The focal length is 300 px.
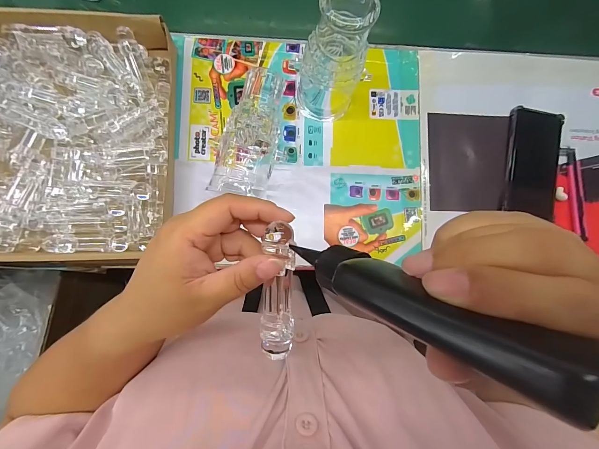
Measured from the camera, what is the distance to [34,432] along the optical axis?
0.23 metres

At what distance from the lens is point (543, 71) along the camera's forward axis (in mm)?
477

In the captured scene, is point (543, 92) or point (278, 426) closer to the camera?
point (278, 426)

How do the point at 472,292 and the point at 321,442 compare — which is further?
the point at 321,442

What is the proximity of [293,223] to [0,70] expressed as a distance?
16.13 inches

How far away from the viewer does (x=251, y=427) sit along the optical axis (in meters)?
0.20

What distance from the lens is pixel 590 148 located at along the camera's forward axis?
0.46 m

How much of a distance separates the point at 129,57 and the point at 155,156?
0.14 m

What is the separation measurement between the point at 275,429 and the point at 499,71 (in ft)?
1.88

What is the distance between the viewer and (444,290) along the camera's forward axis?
106mm

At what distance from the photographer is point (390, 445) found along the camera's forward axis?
7.98 inches

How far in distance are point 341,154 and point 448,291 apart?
0.36m

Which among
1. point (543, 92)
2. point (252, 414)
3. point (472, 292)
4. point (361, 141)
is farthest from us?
point (543, 92)

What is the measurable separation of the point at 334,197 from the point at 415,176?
0.12m

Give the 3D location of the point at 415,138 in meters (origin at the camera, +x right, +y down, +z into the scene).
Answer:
(0.171, -0.127, 0.448)

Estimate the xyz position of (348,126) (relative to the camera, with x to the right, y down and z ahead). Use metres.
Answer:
(0.072, -0.144, 0.443)

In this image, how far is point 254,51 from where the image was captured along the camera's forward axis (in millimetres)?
442

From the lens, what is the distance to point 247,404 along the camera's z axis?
8.55 inches

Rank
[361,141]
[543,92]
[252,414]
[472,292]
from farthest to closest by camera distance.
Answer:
1. [543,92]
2. [361,141]
3. [252,414]
4. [472,292]

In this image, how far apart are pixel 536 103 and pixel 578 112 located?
2.45 inches

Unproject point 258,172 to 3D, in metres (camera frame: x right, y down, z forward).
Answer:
(-0.054, -0.069, 0.399)

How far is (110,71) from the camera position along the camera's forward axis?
39.6 centimetres

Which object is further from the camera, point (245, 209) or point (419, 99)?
point (419, 99)
